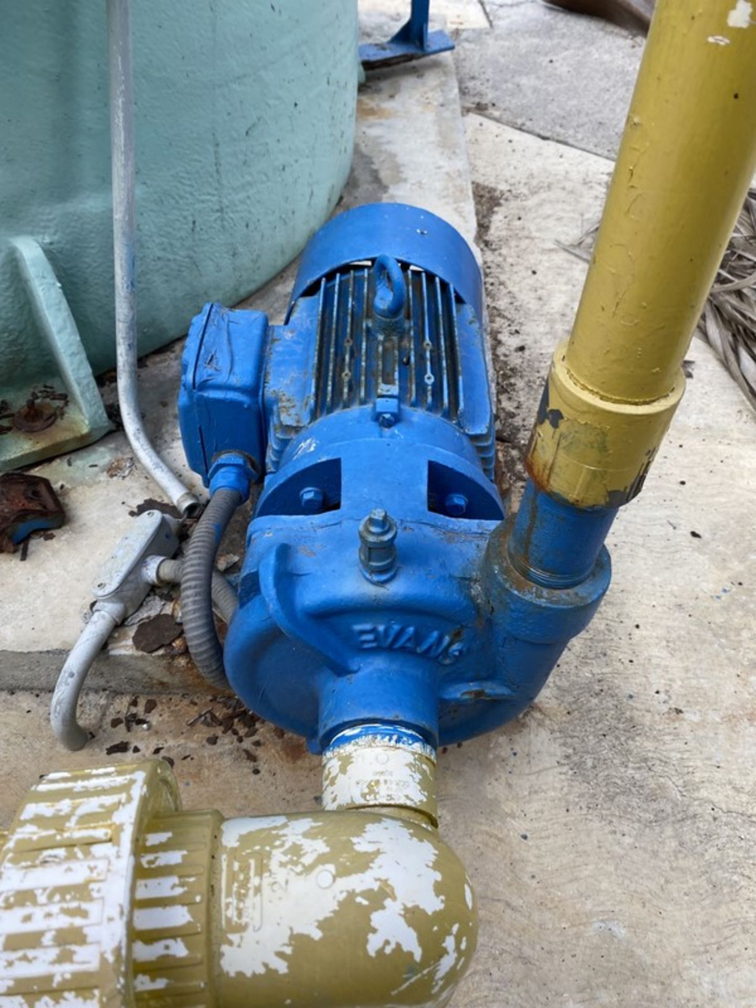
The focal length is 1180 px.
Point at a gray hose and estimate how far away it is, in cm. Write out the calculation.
Position in the image: (201, 587)
Edges: (208, 681), (218, 490)
Span in pixels = sqrt((218 - 208)**2 + (681 - 490)**2) = 191 px
Real span ~ 14.5 cm
Distance from the camera = focal length * real span / span in pixels = 1180 * 14.5 / 191 = 89.6 cm
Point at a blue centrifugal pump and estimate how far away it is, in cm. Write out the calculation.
Position in the image: (373, 499)
Edges: (325, 229), (426, 741)
Span in pixels = sqrt((426 - 325)**2 + (741 - 229)**2) = 522 px
Real span ~ 37.3 cm
Distance from the camera = focal length * real span / span in pixels = 1180 * 37.3 / 522 = 84.3 cm
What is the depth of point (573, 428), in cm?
61.8
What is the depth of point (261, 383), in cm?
93.2
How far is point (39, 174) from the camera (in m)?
1.047
